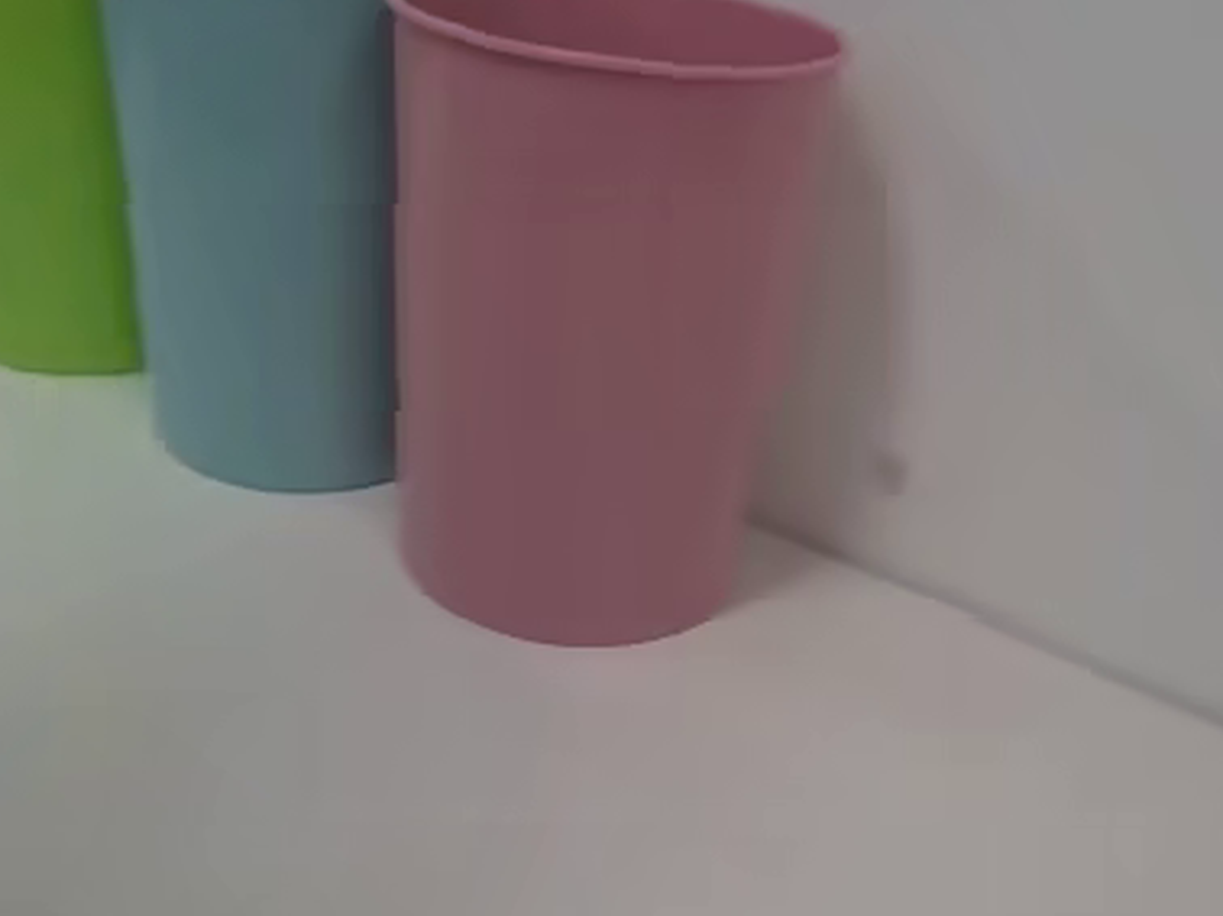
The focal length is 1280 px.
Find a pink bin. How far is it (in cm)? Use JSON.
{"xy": [603, 247], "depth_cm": 41.3}
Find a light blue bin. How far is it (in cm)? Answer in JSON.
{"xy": [250, 89], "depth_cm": 47.4}
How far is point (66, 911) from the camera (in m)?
0.37
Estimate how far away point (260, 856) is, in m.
0.40
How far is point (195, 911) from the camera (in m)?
0.38
